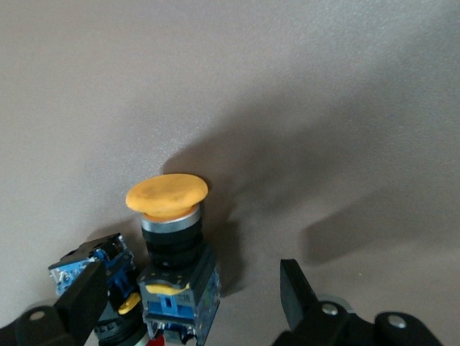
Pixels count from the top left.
Am I, at my fingertips, closer than 2.1 cm to the yellow-capped button @ column 168, row 196? True or false?
false

